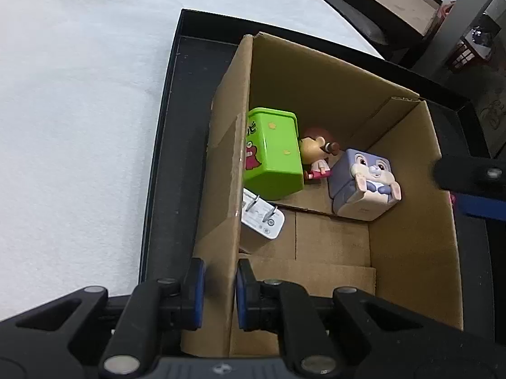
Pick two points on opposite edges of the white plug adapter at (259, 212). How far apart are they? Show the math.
Physical span ≈ 2.0 cm
Opposite edges: (250, 228), (267, 201)
Apparent span = √((267 - 250)² + (228 - 201)²) = 32 px
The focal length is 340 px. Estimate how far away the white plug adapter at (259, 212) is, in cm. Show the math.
Distance = focal length · physical span / apparent span = 340 · 2.0 / 32 = 21.2 cm
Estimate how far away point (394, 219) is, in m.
0.242
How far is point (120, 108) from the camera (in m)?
0.275
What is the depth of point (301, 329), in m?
0.071
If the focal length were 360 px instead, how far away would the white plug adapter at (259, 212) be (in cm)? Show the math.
Distance = focal length · physical span / apparent span = 360 · 2.0 / 32 = 22.5 cm
